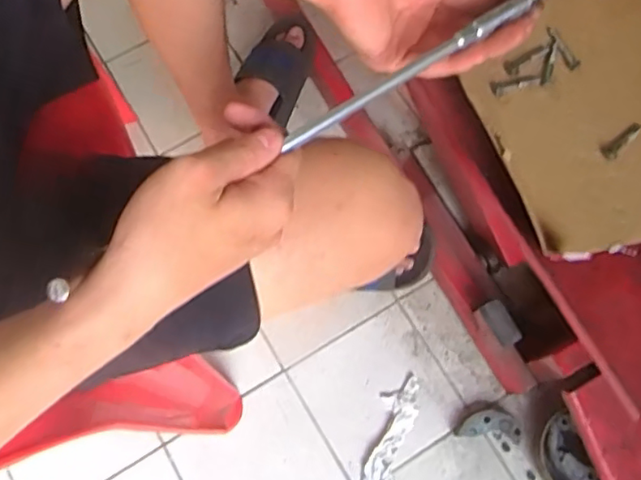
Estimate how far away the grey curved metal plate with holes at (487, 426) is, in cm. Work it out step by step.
Edges: (455, 430), (521, 439)
Physical size ≈ 9.3 cm
Apparent size = sqrt((521 - 455)^2 + (439 - 430)^2) = 67 px
Focal length ≈ 600 px
Depth = focal length * physical size / apparent size = 600 * 9.3 / 67 = 83.3 cm
